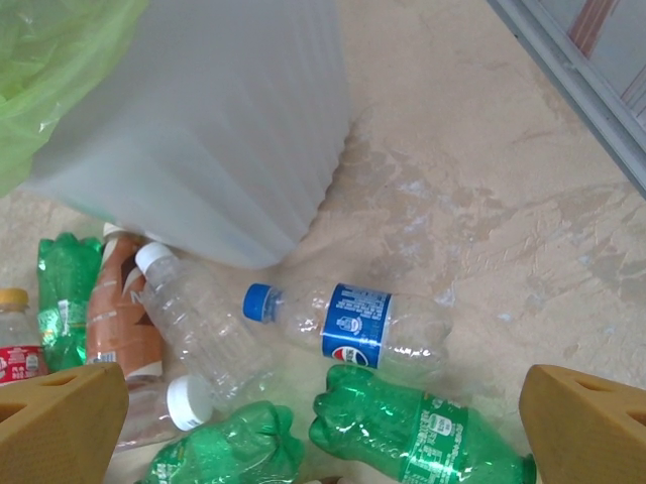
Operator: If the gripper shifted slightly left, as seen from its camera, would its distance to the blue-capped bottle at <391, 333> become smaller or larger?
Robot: larger
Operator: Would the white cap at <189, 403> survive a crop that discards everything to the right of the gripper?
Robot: yes
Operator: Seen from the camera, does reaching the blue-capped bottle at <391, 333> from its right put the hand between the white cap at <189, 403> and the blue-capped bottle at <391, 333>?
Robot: no
